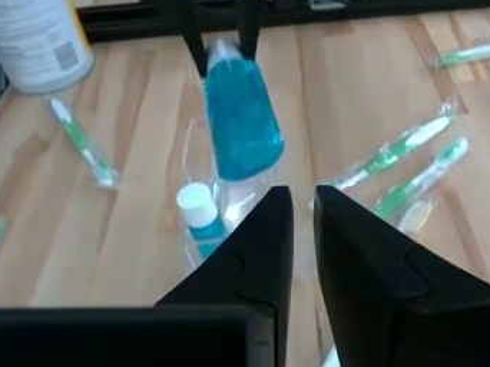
What's the camera's distance to the white cap @ (197,204)? (in centimetres) Leave out the unit. 30.0
Compared with the jaws, is the white cap @ (197,204) on the left or the right? left
